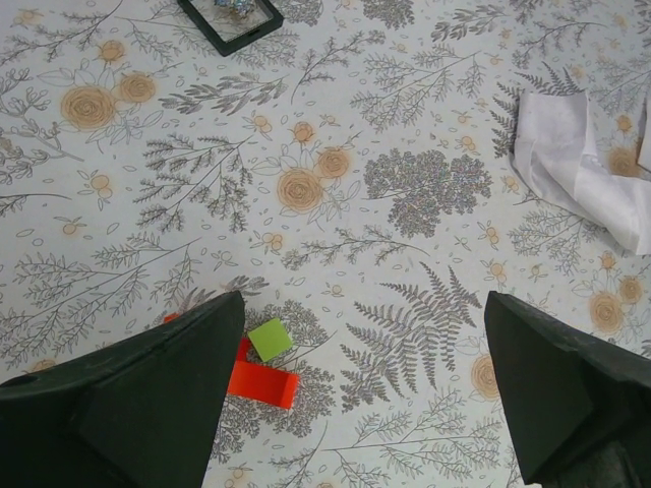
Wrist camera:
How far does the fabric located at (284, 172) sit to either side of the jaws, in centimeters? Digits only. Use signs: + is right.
-7.2
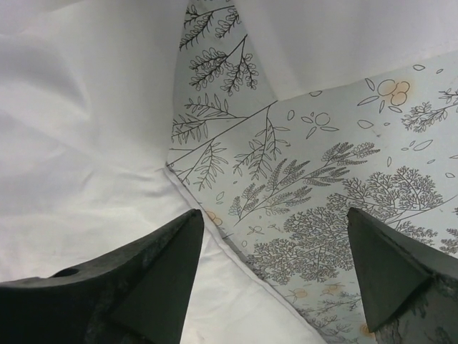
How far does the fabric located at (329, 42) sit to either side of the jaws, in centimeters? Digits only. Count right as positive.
2.6
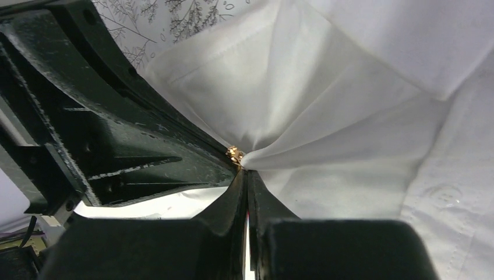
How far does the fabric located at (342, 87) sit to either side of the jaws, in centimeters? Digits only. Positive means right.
4.5
